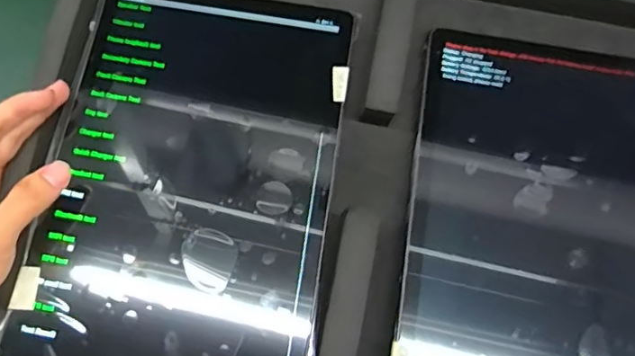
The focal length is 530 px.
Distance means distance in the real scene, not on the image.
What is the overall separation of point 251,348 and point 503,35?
10.05 inches

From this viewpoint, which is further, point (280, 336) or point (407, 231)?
point (407, 231)

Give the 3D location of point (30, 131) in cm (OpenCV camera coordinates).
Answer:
(-17.1, -2.8, 30.0)

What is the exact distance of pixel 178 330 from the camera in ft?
0.937

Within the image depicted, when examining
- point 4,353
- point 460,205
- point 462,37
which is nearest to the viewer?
point 4,353

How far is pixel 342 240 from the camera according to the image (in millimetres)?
314

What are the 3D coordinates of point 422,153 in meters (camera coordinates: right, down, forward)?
(0.063, -0.015, 0.336)

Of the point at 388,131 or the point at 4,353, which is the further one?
the point at 388,131

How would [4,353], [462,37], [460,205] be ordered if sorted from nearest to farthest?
1. [4,353]
2. [460,205]
3. [462,37]

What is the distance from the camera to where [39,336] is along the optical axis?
0.275 m

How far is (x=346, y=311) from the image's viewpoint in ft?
1.002

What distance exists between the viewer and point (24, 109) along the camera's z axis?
28.7 centimetres

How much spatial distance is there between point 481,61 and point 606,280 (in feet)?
0.486

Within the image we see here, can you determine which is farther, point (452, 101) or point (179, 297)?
point (452, 101)

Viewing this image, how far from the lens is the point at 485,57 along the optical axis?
1.182 ft

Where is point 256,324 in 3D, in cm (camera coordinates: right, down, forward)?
(-3.4, 8.1, 29.1)

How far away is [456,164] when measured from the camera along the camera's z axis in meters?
0.337

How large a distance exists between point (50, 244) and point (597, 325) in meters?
0.310

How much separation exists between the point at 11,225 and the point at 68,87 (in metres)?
0.095

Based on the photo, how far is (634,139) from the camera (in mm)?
352

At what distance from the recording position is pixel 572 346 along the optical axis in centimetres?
31.2

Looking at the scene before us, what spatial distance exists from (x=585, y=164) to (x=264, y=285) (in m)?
0.207

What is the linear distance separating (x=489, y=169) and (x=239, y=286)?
166 millimetres
